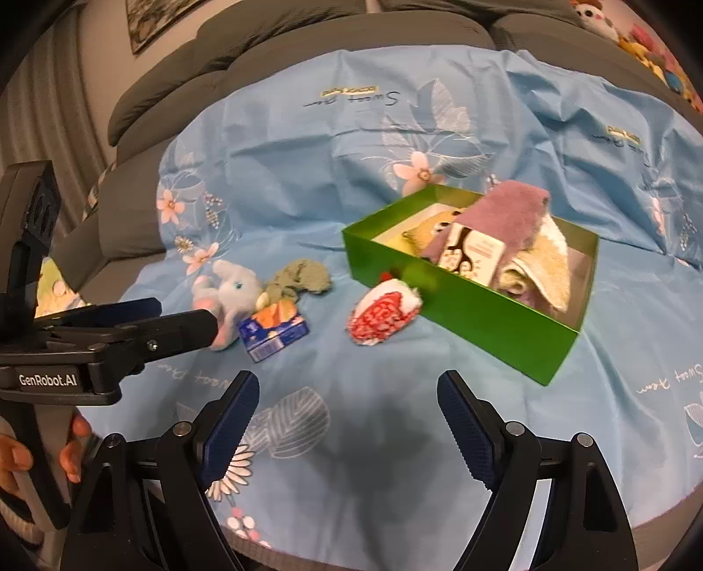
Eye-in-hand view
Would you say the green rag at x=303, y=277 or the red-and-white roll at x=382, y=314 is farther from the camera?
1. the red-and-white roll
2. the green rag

2

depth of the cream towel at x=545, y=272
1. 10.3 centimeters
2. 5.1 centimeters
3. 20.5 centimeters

3

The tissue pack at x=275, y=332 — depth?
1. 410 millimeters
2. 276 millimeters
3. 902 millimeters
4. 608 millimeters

2

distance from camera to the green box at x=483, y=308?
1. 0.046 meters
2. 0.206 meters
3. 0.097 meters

2

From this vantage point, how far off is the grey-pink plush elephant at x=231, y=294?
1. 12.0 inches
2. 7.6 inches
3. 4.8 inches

1

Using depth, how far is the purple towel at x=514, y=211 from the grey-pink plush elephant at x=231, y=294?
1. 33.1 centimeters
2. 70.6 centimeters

1

